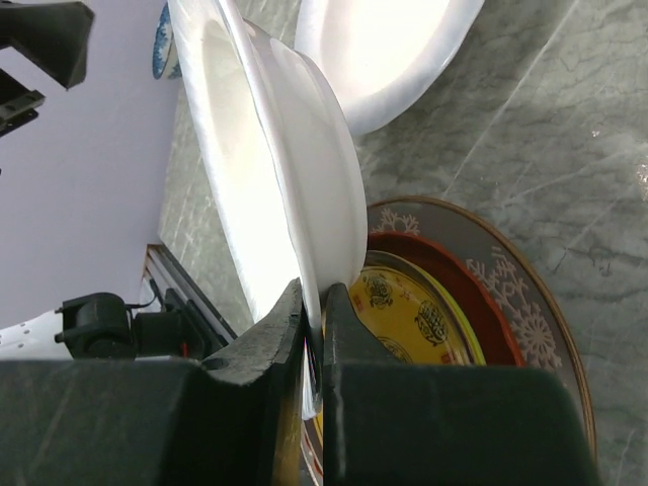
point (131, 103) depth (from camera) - 71.2 centimetres
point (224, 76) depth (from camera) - 20.8 centimetres
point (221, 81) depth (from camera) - 21.1 centimetres
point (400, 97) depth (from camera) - 21.9 centimetres
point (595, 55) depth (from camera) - 17.6 centimetres
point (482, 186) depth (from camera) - 21.6 centimetres
